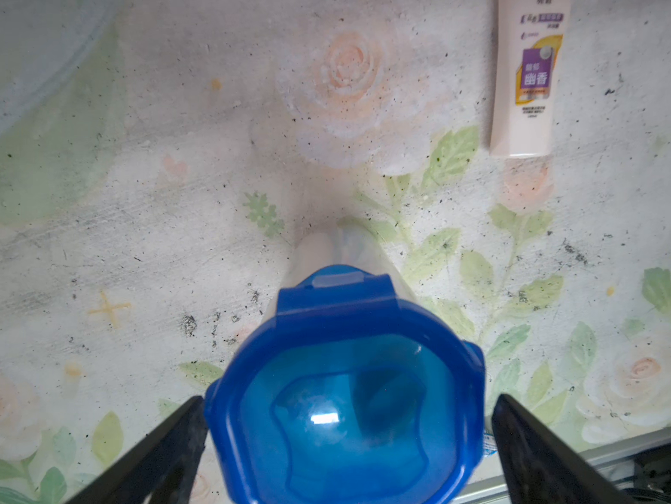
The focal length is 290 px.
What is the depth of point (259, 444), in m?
0.086
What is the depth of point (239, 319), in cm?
23.3
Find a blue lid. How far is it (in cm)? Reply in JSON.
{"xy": [343, 404], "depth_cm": 8.5}
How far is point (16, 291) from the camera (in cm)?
21.4
